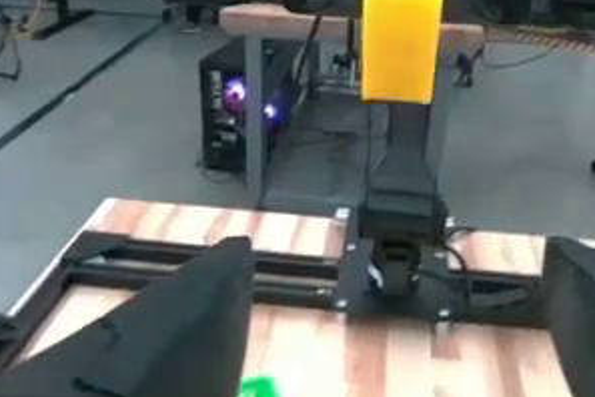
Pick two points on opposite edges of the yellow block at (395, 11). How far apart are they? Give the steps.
Physical span ≈ 1.8 cm
Edge pixels: (360, 9), (440, 15)
Span in pixels = √((440 − 360)² + (15 − 9)²) = 80 px
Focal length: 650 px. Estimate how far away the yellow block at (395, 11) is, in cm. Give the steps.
Distance from the camera = focal length × physical span ÷ span in pixels = 650 × 1.8 ÷ 80 = 14.6 cm
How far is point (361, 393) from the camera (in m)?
0.603
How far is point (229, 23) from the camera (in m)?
1.903
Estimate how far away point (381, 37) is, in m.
0.147
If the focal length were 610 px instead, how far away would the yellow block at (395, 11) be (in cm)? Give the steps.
Distance from the camera = focal length × physical span ÷ span in pixels = 610 × 1.8 ÷ 80 = 13.7 cm
